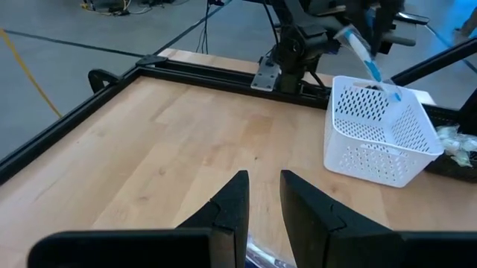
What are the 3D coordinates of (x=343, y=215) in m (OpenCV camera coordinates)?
(0.028, 0.022, 0.065)

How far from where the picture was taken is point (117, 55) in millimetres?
2639

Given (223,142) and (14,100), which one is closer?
(223,142)

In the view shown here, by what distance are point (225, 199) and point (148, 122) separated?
424 mm

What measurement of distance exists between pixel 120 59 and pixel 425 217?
112.98 inches

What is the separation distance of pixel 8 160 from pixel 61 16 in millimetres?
4218

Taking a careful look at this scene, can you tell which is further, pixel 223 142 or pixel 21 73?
pixel 21 73

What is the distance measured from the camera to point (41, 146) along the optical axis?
383 mm

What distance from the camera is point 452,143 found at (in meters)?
0.32

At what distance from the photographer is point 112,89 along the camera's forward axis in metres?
0.51

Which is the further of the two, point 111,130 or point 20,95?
point 20,95

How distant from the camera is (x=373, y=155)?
1.108ft

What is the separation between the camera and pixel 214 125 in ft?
1.52

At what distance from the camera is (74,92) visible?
6.736 feet

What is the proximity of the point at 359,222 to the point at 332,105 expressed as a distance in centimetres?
36.5

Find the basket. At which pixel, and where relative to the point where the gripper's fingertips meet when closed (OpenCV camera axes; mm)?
(362, 150), offset (161, 1, 229)

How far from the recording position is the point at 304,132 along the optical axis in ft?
1.53

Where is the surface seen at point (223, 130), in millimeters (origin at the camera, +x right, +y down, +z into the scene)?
(-32, -11, 454)
